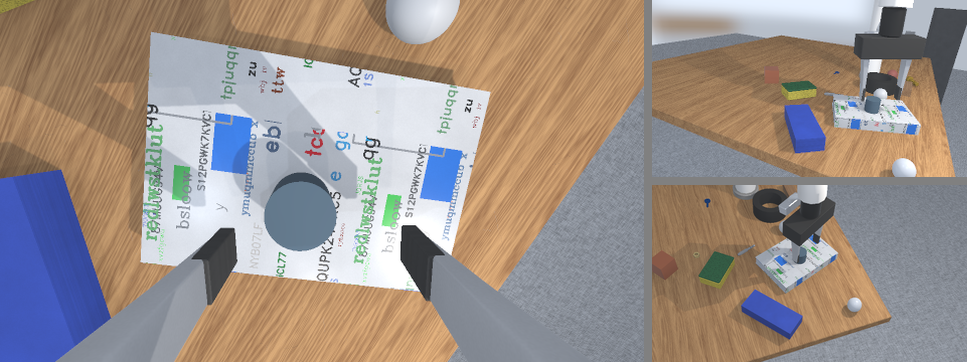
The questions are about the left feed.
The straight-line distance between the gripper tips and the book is 2.9 inches.
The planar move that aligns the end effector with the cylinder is 0.4 inches left and 0.6 inches up.
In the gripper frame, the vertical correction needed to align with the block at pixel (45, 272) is 1.1 inches down.
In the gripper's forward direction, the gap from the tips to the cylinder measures 0.2 inches.
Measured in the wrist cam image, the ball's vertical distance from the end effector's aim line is 4.7 inches up.
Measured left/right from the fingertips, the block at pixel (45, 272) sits 6.7 inches left.
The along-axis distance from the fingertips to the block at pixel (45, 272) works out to 1.0 inches.
